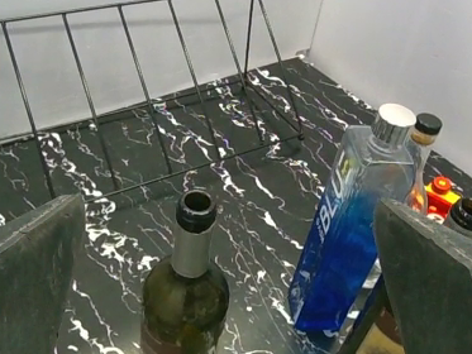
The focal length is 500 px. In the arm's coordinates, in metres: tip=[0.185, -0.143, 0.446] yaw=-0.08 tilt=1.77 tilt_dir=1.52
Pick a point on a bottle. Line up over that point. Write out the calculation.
Bottle: at (186, 295)
Where the gripper would land: below the picture
Gap right in the picture ≈ -0.002 m
Gap up in the picture ≈ 0.124 m
Picture right, in the arm's axes = (cos(yaw), sin(yaw)) = (cos(-0.08), sin(-0.08)) = (0.997, -0.080)
Picture up, in the arm's axes = (-sin(yaw), cos(yaw)) = (0.080, 0.997)
Move = gap right × picture right + gap up × picture up = -0.002 × (0.997, -0.080) + 0.124 × (0.080, 0.997) = (0.008, 0.124) m
Goal = tip + move = (0.185, -0.143) + (0.008, 0.124) = (0.193, -0.019) m
Distance to move = √(0.008² + 0.124²) = 0.124 m
Lined up before moving (within 0.02 m)? 0.124 ≥ 0.02, so no
